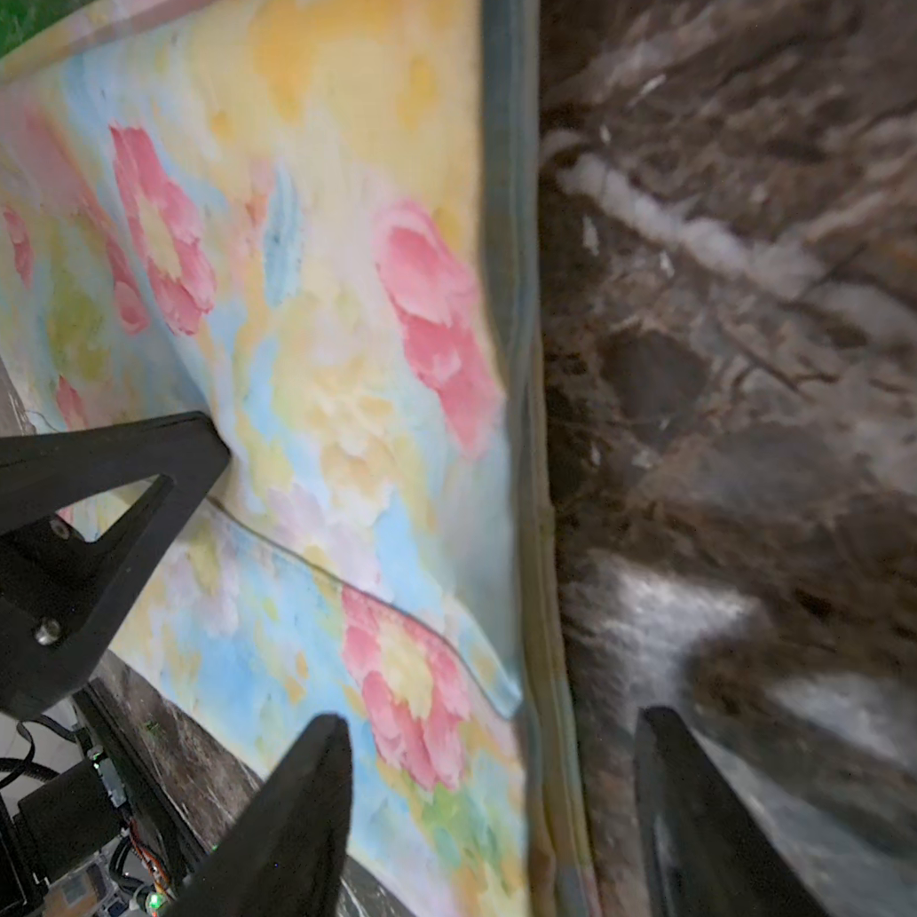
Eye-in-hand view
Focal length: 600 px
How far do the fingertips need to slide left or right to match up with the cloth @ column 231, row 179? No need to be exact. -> left 5 cm
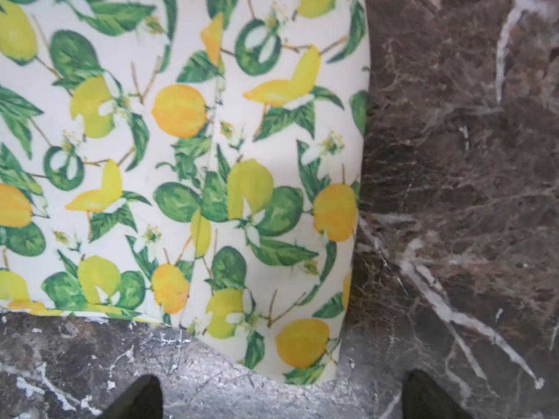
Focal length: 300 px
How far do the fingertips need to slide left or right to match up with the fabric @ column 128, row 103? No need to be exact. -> left 7 cm
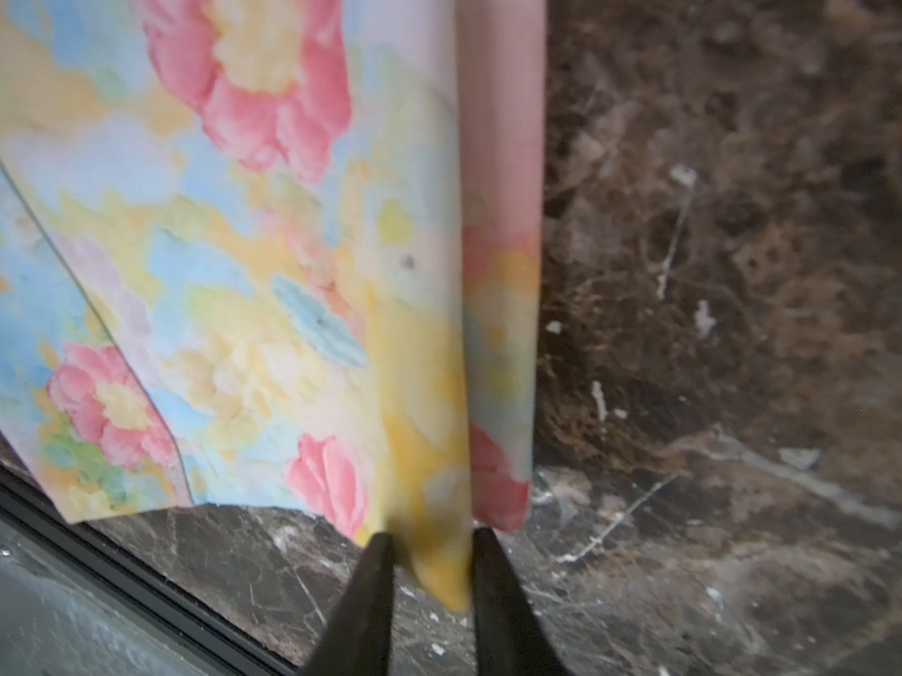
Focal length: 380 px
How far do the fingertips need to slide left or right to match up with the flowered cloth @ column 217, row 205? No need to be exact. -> left 5 cm
